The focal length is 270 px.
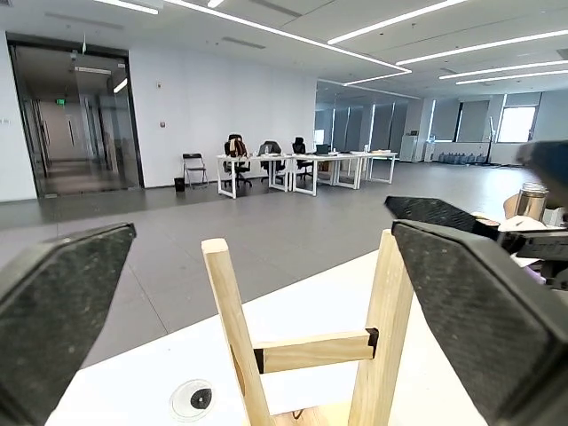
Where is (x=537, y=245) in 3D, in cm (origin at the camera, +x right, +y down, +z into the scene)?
(14.7, 1.2, 15.5)

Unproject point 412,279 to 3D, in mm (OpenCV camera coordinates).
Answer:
(41, 17, 85)

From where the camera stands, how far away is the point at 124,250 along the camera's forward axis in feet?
0.286

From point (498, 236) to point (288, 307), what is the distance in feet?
1.362

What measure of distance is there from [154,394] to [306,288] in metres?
0.343

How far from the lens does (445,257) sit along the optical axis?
0.070 metres

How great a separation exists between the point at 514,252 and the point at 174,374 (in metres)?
0.404

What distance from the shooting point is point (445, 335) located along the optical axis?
0.070m

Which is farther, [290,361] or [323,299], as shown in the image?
[323,299]

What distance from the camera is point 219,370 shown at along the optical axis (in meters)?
0.380

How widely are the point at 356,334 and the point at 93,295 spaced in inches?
6.43

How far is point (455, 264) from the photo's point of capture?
0.066m

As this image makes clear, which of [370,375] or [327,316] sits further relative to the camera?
[327,316]

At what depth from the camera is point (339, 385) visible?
357mm

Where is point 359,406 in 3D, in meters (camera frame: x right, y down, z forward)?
(0.062, 0.147, 0.216)

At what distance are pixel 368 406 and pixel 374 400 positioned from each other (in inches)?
0.47

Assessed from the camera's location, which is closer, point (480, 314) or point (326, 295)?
point (480, 314)

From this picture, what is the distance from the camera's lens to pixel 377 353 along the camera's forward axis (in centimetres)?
18.9

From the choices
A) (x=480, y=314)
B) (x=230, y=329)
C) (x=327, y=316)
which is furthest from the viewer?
(x=327, y=316)

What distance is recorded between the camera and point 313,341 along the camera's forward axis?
0.179 meters

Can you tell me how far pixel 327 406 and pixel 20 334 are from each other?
35.6 centimetres

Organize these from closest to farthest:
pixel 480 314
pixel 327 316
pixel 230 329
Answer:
pixel 480 314 → pixel 230 329 → pixel 327 316

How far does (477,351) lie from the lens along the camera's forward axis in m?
0.060
